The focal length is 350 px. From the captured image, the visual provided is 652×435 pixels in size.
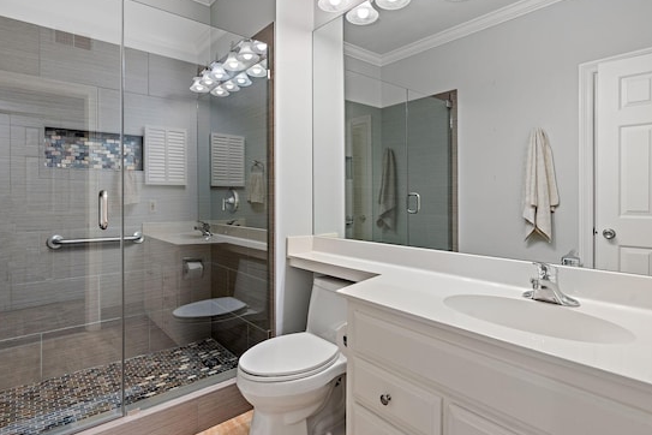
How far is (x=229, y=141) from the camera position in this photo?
220 centimetres

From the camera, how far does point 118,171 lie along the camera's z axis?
78.4 inches

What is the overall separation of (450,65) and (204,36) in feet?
4.98

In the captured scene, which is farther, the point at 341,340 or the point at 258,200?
the point at 258,200

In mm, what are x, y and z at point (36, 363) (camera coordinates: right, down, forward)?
(-1581, 796, 1849)

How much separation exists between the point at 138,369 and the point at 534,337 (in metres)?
2.04

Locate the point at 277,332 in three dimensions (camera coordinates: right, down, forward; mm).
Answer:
(-281, 664, 2011)

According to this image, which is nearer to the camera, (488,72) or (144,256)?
(488,72)

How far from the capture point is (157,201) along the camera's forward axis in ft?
7.00

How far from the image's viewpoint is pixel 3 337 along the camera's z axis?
178cm

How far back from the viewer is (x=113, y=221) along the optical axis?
6.58 feet

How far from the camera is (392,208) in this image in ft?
5.88

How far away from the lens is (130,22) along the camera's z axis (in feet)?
6.60

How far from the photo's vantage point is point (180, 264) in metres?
2.25

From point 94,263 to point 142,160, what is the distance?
2.18 feet

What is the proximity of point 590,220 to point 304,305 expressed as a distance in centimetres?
147

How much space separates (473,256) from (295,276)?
1019 millimetres

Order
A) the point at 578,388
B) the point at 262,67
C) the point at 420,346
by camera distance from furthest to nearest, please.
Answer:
the point at 262,67
the point at 420,346
the point at 578,388

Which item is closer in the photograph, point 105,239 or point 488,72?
point 488,72

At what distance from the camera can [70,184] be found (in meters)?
1.90

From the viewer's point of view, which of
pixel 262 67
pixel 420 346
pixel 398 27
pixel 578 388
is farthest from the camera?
pixel 262 67

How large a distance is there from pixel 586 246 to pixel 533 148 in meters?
0.38

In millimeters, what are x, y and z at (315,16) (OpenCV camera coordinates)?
(-69, -1220, 2133)
